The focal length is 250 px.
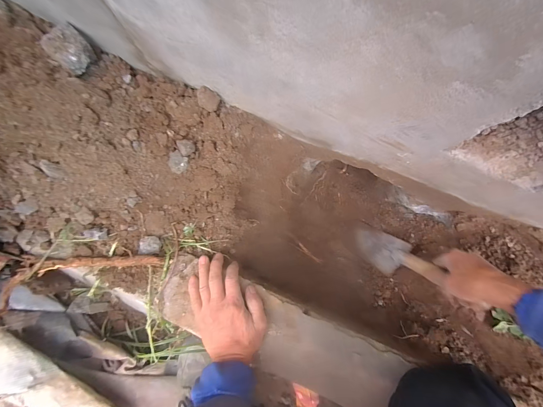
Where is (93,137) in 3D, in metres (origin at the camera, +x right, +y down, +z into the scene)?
(-0.286, -0.106, 0.395)

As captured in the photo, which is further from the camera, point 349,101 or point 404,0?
point 349,101

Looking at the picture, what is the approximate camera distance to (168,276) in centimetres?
42.2

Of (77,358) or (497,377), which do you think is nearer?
(497,377)

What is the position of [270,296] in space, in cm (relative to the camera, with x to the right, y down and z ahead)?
(-0.1, 15.4, 40.4)

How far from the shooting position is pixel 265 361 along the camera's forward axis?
15.42 inches

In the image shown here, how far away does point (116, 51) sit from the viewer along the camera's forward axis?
0.421 meters

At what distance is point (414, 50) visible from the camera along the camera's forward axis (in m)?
0.185

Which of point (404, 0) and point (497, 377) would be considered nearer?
point (404, 0)

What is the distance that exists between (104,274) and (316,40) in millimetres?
492

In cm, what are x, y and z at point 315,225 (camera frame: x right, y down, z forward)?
(11.2, 5.7, 63.3)

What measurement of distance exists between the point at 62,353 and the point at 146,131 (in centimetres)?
44.8

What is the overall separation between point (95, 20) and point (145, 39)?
0.085 m

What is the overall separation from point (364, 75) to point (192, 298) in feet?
1.255

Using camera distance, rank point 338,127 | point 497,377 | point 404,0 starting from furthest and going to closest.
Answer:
point 497,377
point 338,127
point 404,0

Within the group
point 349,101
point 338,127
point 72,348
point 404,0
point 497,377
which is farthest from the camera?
point 72,348

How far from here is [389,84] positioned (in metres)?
0.232

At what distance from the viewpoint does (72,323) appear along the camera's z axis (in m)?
0.491

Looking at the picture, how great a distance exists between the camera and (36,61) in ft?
1.251

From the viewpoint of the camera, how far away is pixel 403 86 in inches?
8.91

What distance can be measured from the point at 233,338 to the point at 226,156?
29.0 centimetres

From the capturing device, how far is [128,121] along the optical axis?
0.422 m

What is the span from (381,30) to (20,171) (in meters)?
0.541
